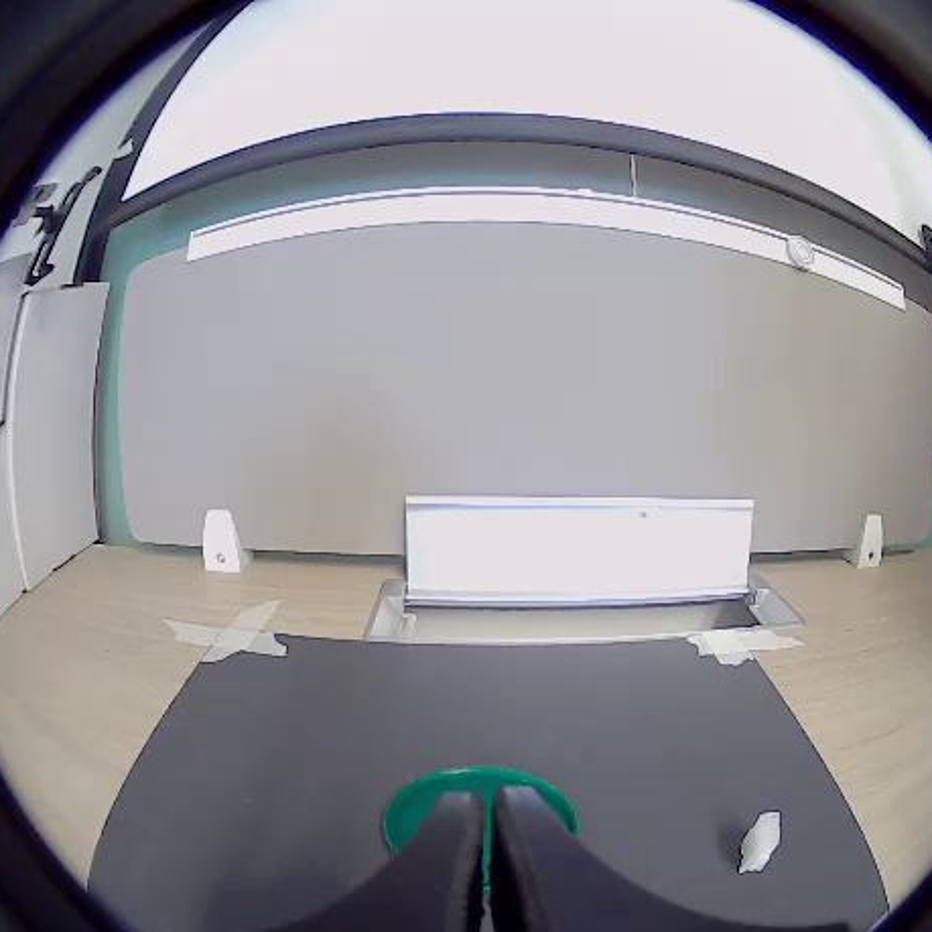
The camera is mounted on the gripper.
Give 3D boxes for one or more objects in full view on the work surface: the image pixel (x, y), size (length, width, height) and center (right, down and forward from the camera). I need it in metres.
1. small white object: [764, 835]; [0.023, 0.019, 0.022]; [0.126, 0.166, 0.158] m

